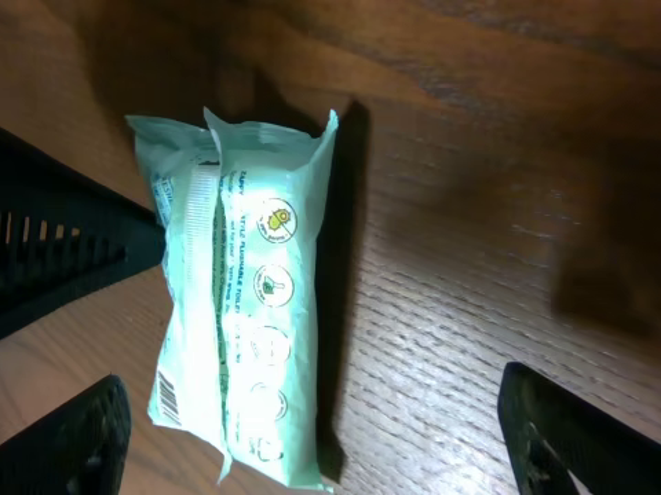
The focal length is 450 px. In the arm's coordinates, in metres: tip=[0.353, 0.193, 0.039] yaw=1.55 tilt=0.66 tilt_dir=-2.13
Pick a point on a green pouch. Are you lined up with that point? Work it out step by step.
Green pouch: at (236, 176)
Where the gripper would land if it went straight down: (395, 345)
Gap right in the image ≈ -0.038 m
Gap up in the image ≈ 0.050 m
Image right, in the arm's axes = (cos(yaw), sin(yaw)) = (cos(1.55), sin(1.55)) = (0.021, 1.000)
Image up, in the arm's axes = (-sin(yaw), cos(yaw)) = (-1.000, 0.021)
Move = gap right * image right + gap up * image up = -0.038 * (0.021, 1.000) + 0.050 * (-1.000, 0.021) = (-0.051, -0.037) m
New position = tip + move = (0.353, 0.193) + (-0.051, -0.037) = (0.302, 0.156) m
Length of the move = sqrt((-0.051)^2 + (-0.037)^2) = 0.063 m
Lined up (within 0.02 m)? 0.063 >= 0.02, so no
